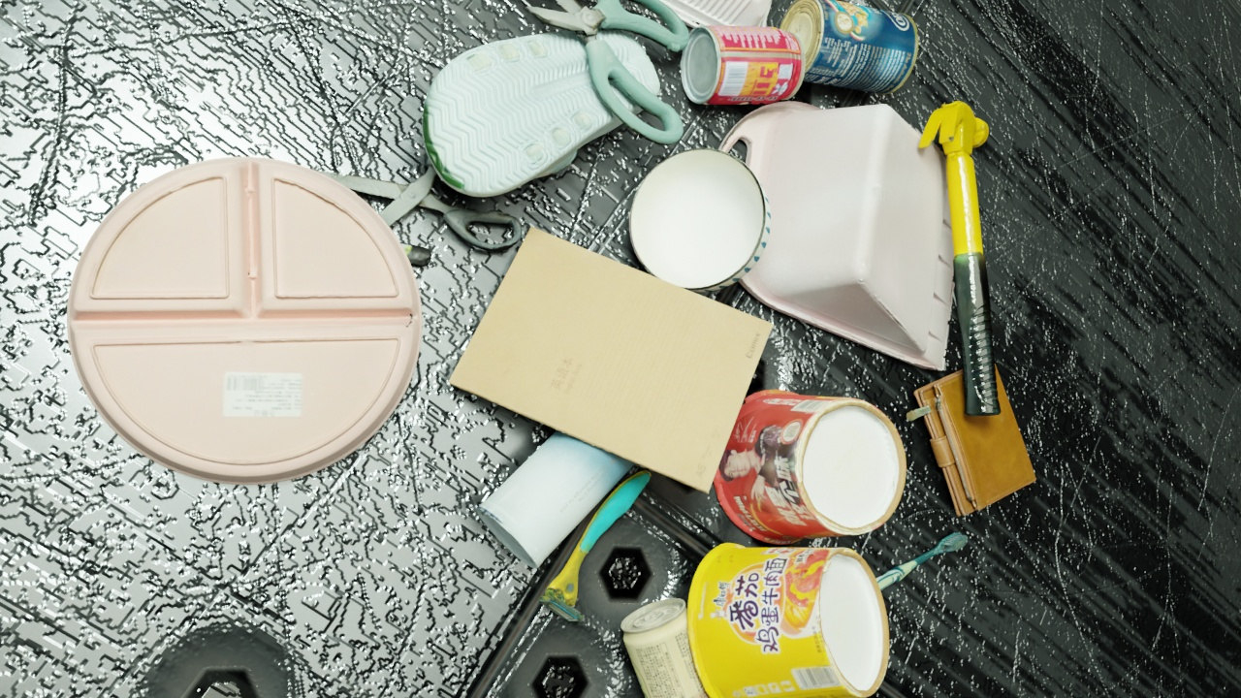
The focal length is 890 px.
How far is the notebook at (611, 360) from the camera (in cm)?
68.7
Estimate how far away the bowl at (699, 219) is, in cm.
74.5
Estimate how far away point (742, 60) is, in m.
0.758
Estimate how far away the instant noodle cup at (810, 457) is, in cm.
74.7
